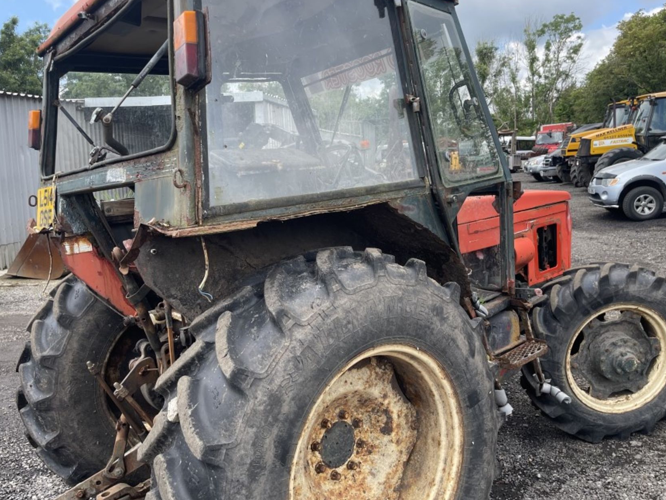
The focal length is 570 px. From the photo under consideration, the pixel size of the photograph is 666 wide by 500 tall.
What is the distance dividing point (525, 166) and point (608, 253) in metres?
13.2

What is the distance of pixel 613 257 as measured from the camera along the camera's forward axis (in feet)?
28.9

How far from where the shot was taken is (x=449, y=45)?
8.83 feet

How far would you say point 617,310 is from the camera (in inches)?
132

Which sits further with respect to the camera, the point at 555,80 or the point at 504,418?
the point at 555,80

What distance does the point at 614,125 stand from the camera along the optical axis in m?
16.4

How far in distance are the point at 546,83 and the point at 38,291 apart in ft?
129

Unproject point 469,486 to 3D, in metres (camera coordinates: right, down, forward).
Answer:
(0.51, 0.89, 2.14)

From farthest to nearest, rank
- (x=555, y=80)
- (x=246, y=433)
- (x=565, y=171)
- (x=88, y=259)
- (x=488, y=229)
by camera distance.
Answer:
(x=555, y=80), (x=565, y=171), (x=488, y=229), (x=88, y=259), (x=246, y=433)

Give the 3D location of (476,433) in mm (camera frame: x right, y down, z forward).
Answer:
(547, 699, 2159)

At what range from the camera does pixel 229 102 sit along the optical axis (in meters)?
1.88

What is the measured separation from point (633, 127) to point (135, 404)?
16.2 meters

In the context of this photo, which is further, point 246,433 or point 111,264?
point 111,264

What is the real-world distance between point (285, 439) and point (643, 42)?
107ft

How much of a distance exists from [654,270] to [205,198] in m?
7.73

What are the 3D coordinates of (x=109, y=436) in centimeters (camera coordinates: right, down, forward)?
(-109, 91, 277)

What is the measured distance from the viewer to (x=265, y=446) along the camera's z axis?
1.61 m

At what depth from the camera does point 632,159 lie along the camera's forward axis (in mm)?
13416

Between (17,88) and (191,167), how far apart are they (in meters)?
27.7

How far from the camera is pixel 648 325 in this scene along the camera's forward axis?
3.40 m

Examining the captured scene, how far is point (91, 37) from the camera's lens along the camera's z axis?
7.56 ft

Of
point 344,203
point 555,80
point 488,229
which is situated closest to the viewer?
point 344,203
